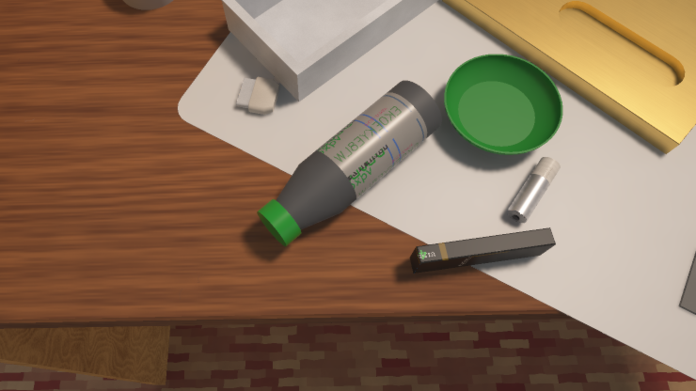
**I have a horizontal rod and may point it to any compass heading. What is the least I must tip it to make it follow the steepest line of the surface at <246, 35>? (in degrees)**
roughly 90°

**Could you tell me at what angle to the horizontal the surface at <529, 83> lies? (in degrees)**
roughly 45°

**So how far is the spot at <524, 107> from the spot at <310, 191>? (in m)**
roughly 0.182 m

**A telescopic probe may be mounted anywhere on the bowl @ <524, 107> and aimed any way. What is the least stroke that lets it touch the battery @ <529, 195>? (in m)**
roughly 0.009 m

